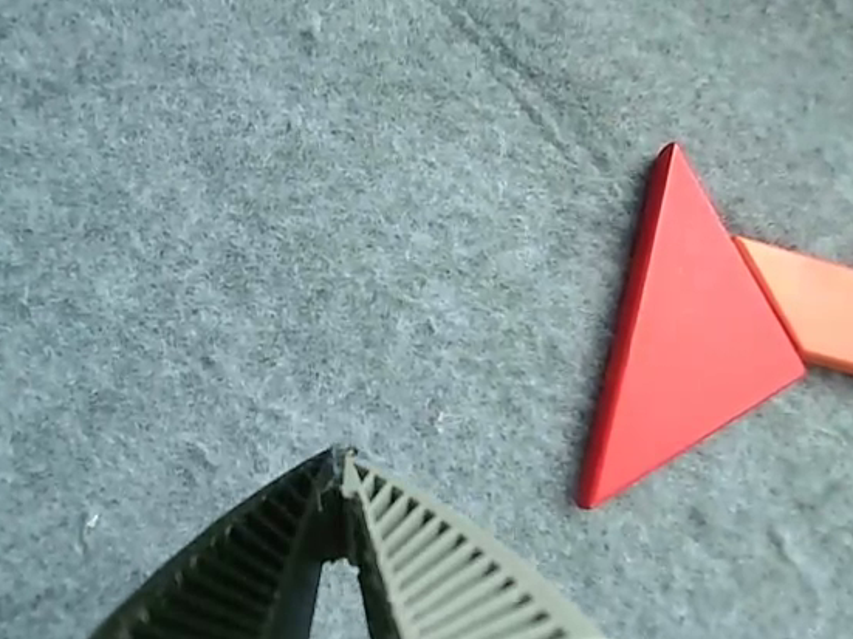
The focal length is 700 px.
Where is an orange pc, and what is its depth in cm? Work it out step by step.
Pixel: (815, 305)
Opposite edges: (795, 345), (819, 258)
Span in pixels = √((819 − 795)² + (345 − 258)²) = 90 px
Actual span ≈ 2.4 cm
Depth = focal length × actual span / span in pixels = 700 × 2.4 / 90 = 18.7 cm
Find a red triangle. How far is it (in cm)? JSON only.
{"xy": [685, 336], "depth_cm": 17.2}
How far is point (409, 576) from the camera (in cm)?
9.6
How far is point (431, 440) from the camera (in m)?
0.17
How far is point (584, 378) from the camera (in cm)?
17.7
